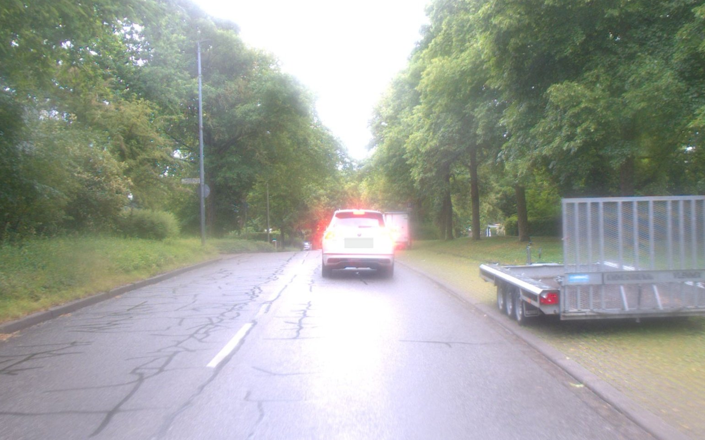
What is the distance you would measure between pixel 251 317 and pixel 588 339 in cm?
486

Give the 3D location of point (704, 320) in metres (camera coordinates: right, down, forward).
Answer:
(4.51, 1.24, 9.31)

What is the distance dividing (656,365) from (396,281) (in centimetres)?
1074

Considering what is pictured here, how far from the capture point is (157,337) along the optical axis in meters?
9.66

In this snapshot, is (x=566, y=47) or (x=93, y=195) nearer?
(x=566, y=47)

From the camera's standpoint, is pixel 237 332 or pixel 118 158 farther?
pixel 118 158

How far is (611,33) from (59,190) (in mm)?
14933

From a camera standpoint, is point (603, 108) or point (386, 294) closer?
point (386, 294)

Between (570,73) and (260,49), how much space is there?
29961mm

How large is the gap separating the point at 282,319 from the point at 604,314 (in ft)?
15.1

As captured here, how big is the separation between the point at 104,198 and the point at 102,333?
13256 mm

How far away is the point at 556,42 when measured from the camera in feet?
64.3

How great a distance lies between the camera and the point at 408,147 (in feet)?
92.7

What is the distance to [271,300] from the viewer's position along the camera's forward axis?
13.5 metres

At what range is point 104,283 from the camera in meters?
16.2

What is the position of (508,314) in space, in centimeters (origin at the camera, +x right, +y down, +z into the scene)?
(234, 135, 1105)

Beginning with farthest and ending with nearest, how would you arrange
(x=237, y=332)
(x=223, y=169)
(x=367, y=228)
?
1. (x=223, y=169)
2. (x=367, y=228)
3. (x=237, y=332)

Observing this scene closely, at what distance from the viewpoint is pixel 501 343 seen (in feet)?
28.8

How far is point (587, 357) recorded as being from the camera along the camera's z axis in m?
7.64

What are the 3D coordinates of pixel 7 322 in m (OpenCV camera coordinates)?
(-4.97, 1.41, 10.98)

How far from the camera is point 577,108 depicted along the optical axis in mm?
19037

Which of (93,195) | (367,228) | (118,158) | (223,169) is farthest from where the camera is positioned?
(223,169)

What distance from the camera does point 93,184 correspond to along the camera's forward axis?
23139 mm
